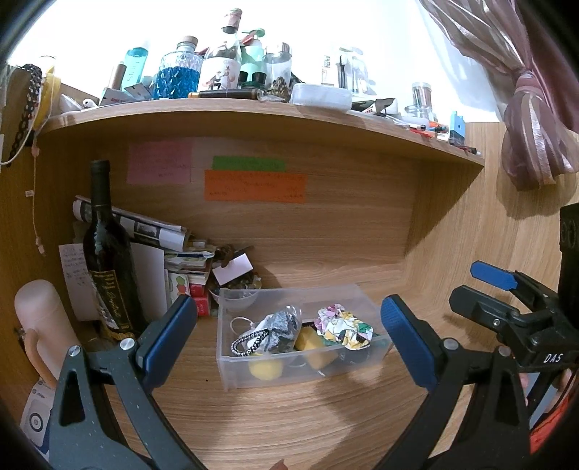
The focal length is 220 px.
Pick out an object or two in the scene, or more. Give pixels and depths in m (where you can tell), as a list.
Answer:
- curtain [536,119]
- dark wine bottle [107,253]: 0.202 m
- black-and-white beaded band [250,340]
- pink cup [42,325]
- clear plastic box [232,372]
- floral scrunchie [342,327]: 0.271 m

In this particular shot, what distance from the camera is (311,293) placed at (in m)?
0.404

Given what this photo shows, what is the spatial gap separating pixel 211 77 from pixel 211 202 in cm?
26.5

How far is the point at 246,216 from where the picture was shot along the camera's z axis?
457mm

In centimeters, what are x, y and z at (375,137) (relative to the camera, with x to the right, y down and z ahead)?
(12.6, -14.0, 28.4)

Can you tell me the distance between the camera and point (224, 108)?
196mm

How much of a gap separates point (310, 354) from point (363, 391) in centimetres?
11.3

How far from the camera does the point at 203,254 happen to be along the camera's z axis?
1.169 ft

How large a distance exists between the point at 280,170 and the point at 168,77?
11.47 inches

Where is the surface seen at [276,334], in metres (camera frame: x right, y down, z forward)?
(-0.016, 0.125, 0.254)

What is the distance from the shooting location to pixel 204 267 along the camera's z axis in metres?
0.359

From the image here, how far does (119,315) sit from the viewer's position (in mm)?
217

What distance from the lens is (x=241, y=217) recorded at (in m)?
0.456

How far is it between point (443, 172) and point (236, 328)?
1.875ft

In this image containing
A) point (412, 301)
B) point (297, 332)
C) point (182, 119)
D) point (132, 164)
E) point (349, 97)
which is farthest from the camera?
point (412, 301)

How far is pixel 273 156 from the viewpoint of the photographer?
43.2 centimetres

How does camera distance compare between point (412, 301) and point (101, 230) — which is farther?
point (412, 301)

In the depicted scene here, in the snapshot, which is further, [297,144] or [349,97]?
[297,144]
